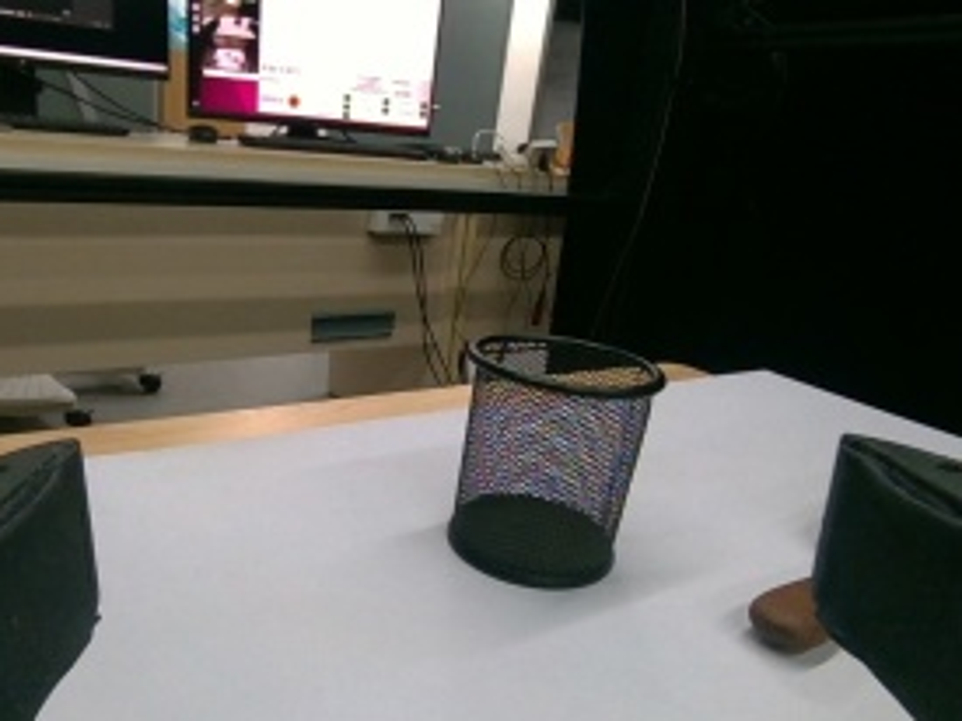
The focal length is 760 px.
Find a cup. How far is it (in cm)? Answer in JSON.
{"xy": [564, 390], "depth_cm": 31.3}
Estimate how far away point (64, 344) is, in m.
1.383
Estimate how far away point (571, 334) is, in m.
1.619
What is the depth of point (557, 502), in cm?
33.6
